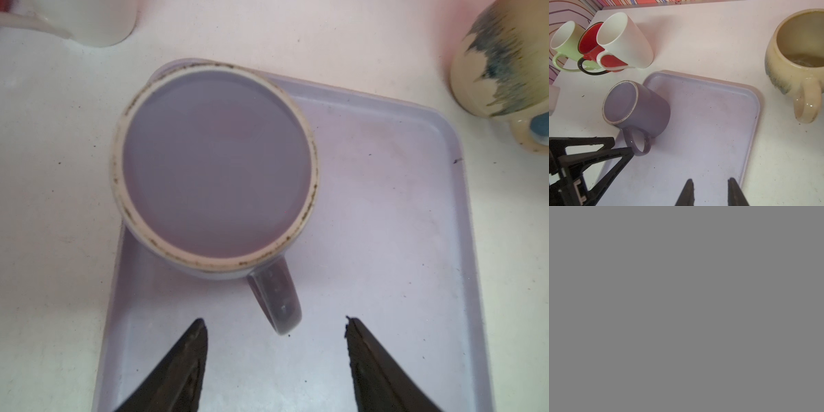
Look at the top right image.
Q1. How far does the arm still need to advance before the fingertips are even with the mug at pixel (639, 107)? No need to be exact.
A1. 0.15 meters

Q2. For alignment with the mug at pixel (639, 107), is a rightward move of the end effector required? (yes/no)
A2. no

